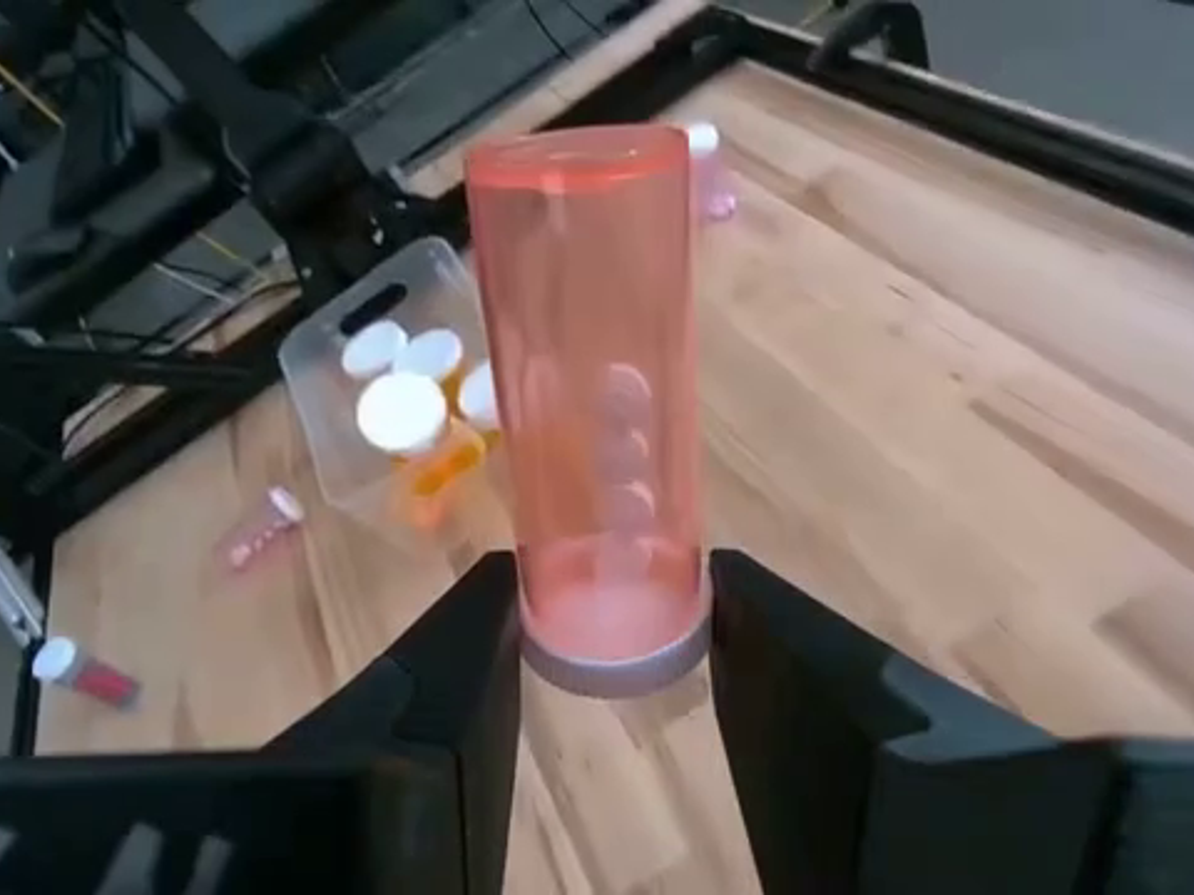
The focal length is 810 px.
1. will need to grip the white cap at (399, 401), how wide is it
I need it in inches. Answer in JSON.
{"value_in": 1.8}
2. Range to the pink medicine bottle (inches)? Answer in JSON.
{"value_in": 3.5}
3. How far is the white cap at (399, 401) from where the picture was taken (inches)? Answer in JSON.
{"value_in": 16.7}
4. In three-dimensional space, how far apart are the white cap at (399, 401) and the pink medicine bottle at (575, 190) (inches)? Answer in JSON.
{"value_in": 13.6}
